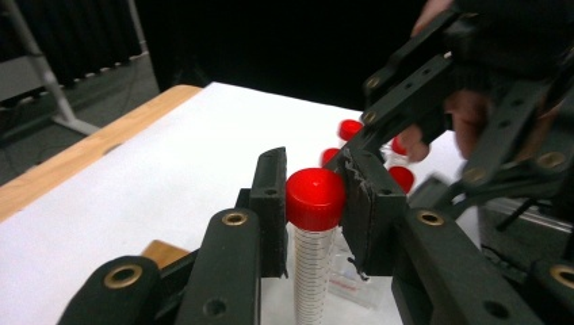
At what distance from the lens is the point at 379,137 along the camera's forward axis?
15.0 centimetres

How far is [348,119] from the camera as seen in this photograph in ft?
0.876

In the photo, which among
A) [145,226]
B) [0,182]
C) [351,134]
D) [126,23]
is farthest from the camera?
[126,23]

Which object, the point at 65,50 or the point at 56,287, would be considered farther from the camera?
the point at 65,50

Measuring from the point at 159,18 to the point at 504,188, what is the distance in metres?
1.477

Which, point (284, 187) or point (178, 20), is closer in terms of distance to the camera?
point (284, 187)

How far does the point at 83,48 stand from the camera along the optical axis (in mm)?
1992

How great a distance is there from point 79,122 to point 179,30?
0.786 metres

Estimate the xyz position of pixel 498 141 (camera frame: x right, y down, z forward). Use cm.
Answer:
(8.0, -0.8, 11.0)

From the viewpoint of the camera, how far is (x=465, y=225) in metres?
0.336

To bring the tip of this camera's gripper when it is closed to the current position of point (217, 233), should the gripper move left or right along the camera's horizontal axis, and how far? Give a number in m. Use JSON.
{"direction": "left", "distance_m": 0.025}

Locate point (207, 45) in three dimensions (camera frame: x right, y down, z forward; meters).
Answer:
(-0.362, -0.539, 1.340)

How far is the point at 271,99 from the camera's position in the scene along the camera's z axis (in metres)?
0.568

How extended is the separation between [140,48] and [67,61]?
2.000 ft

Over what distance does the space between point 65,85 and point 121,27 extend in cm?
60.6

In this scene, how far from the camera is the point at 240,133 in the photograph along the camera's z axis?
0.478 m

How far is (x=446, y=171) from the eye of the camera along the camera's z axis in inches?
16.14

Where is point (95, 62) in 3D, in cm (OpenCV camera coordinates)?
(-137.8, -72.1, 209.8)

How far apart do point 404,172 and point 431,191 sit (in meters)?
0.109

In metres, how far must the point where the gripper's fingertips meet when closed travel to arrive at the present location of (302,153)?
0.327

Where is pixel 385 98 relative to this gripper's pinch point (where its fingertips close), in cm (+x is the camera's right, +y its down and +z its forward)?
(4.1, -4.1, 3.7)

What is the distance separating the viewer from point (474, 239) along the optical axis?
320mm

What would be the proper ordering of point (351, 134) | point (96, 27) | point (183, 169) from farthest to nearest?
point (96, 27) > point (183, 169) > point (351, 134)

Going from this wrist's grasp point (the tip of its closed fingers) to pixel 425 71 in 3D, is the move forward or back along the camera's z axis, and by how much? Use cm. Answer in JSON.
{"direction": "forward", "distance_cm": 3.3}

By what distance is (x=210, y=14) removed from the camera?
1192mm

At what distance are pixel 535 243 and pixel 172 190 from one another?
1284mm

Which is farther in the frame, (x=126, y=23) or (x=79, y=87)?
(x=126, y=23)
